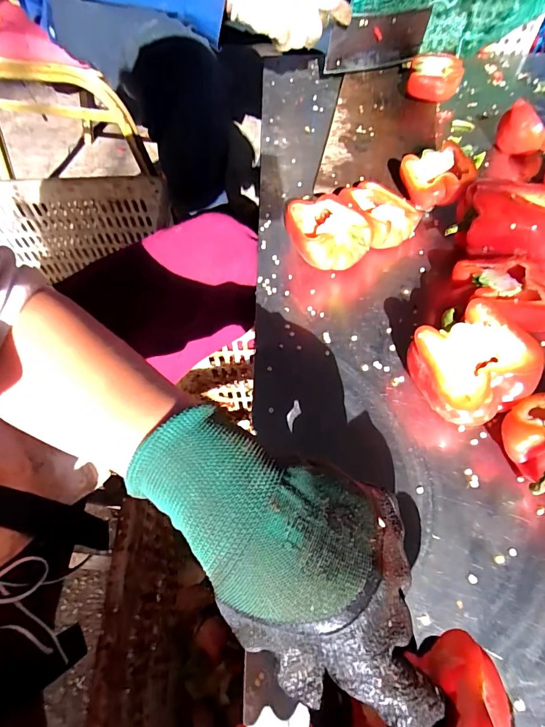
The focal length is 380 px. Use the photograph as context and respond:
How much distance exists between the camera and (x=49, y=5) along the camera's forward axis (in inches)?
25.28

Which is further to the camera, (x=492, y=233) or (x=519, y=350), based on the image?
(x=492, y=233)

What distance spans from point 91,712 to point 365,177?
65.1cm

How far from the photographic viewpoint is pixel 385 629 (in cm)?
15.3

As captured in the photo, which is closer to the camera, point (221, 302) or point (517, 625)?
point (517, 625)

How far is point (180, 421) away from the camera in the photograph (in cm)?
19.2

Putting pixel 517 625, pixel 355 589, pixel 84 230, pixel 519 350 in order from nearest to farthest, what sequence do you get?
pixel 355 589 → pixel 517 625 → pixel 519 350 → pixel 84 230

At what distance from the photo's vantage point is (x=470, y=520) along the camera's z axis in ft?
0.991

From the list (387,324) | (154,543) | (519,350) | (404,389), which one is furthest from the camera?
(154,543)

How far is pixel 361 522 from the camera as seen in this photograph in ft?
0.580

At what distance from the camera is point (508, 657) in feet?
0.825

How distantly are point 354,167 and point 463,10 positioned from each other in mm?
501

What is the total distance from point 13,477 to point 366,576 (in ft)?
0.929

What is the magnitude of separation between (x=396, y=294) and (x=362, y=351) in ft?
0.311

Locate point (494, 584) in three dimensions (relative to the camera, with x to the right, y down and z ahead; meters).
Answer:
(0.166, 0.165, 0.276)

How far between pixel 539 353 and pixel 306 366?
0.206 meters

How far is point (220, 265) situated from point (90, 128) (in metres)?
1.247

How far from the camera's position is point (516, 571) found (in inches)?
11.02

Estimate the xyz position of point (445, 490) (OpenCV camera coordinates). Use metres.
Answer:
(0.147, 0.108, 0.316)

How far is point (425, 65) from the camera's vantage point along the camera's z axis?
62.8 cm

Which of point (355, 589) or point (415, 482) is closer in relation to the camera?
point (355, 589)

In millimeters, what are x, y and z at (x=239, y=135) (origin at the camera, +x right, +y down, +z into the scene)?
(-110, -762, 1301)

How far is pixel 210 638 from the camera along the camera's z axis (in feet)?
1.621
